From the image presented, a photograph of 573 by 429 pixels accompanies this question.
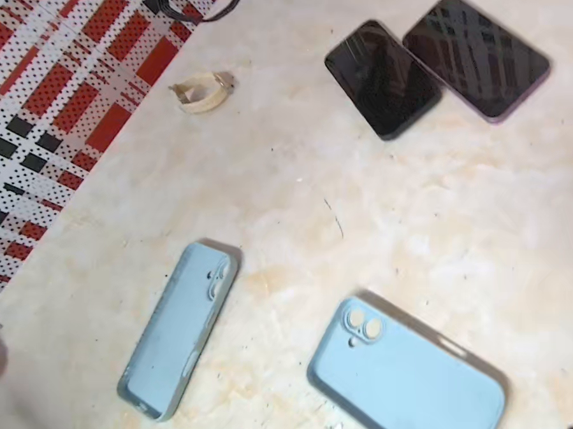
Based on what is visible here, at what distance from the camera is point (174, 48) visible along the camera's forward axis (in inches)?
29.40

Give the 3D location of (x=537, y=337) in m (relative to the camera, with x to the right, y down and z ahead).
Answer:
(0.166, 0.078, 0.251)

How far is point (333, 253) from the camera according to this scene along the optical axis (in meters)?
0.385

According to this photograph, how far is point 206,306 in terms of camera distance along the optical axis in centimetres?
45.0

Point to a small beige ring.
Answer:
(201, 90)

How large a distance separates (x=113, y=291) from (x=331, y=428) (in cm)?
31.3

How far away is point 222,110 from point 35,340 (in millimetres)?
321

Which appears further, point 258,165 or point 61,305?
point 61,305

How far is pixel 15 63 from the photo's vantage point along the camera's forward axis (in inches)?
25.81

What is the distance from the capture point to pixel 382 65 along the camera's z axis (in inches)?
16.90

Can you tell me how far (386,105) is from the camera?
406 mm

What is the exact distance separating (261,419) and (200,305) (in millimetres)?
131

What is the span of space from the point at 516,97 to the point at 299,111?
0.775 feet

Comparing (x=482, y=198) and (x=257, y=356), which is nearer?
(x=482, y=198)

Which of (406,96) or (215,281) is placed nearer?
(406,96)

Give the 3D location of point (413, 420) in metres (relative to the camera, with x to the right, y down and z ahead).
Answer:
(0.088, 0.136, 0.285)

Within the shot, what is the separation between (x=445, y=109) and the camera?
0.372 m

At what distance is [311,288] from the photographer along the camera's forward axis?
0.385 metres
